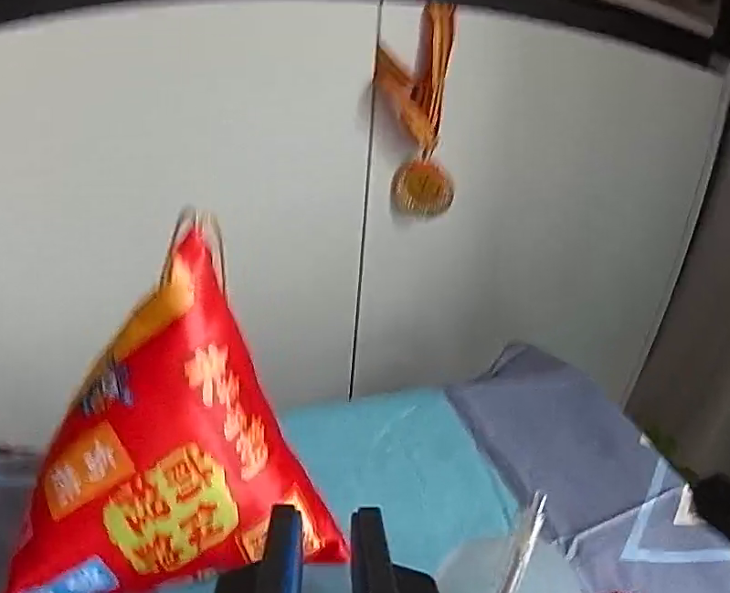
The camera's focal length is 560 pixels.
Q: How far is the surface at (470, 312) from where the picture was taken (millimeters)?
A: 723
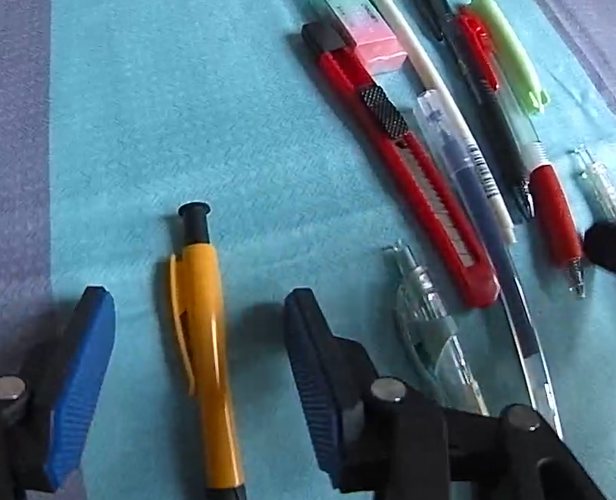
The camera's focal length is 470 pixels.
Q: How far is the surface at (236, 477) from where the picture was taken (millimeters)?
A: 112
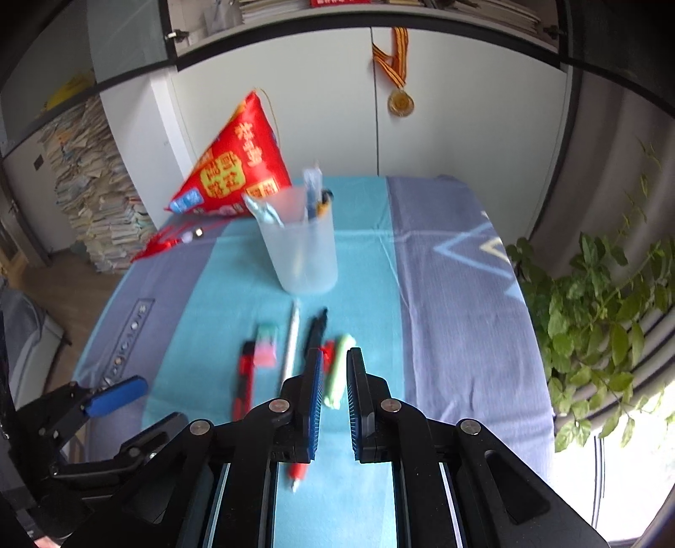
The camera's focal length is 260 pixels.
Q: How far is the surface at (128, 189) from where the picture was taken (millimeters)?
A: 732
